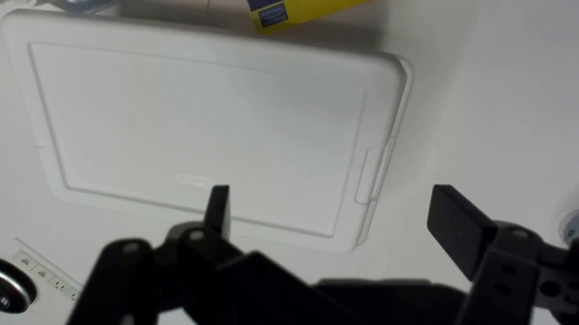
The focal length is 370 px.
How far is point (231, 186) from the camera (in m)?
0.350
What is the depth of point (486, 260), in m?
0.095
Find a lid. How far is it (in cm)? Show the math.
Pixel: (178, 109)
Opposite edges: (27, 103), (389, 157)
Size in pixels = sqrt((389 - 27)^2 + (157 - 103)^2) = 366 px
Physical size ≈ 32.6 cm
Depth = focal length * physical size / size in pixels = 370 * 32.6 / 366 = 33.0 cm
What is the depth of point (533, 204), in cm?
41.8
